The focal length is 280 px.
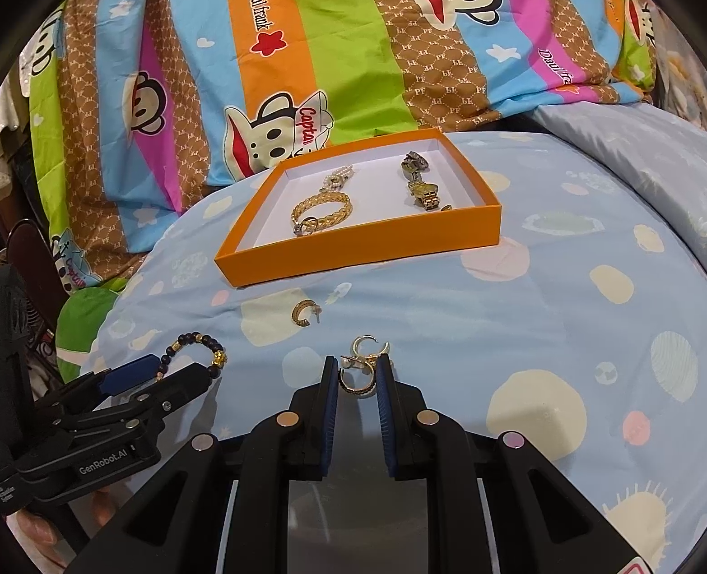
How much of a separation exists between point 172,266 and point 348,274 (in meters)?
0.239

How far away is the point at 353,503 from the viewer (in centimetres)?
9.1

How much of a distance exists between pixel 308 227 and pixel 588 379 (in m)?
0.231

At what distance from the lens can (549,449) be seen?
80mm

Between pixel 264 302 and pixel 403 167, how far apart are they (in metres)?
0.197

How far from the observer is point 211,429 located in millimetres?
132

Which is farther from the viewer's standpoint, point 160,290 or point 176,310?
point 160,290

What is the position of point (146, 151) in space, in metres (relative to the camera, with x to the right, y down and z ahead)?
(-0.479, -0.319, 0.456)

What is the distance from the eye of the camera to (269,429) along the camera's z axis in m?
0.070

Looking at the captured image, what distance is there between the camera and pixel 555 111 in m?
0.275

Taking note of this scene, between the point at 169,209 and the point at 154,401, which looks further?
the point at 169,209

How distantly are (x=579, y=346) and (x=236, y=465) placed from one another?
15.5 centimetres

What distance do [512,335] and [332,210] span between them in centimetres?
19.5

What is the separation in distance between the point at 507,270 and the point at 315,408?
13.6 centimetres

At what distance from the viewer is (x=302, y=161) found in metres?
0.335

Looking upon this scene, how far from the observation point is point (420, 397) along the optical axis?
0.090 m

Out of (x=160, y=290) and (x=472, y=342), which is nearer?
(x=472, y=342)

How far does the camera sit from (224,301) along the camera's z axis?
20.9 centimetres

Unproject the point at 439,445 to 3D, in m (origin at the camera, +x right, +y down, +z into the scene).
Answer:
(0.023, 0.042, 0.063)

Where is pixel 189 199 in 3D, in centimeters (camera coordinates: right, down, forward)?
(-34.4, -18.7, 49.4)

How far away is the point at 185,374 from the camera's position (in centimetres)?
13.0

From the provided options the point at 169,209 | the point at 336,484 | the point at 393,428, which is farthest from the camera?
the point at 169,209

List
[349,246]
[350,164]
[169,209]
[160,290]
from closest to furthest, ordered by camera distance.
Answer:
[349,246]
[160,290]
[350,164]
[169,209]
